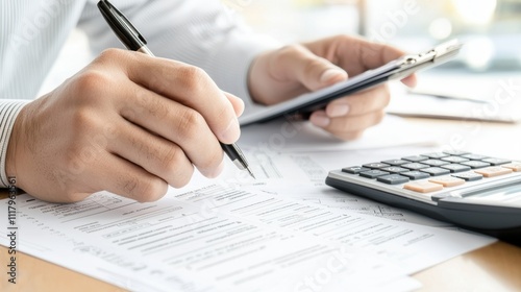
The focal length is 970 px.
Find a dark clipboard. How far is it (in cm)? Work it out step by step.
Location: (351, 86)
Opposite edges: (241, 125), (460, 46)
Span in pixels = sqrt((460 - 241)^2 + (125 - 46)^2) = 233 px
Real span: about 21.0 cm
Depth = focal length * real span / span in pixels = 970 * 21.0 / 233 = 87.4 cm
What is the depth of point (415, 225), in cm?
66.0
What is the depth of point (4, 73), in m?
0.952
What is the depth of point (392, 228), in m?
0.653
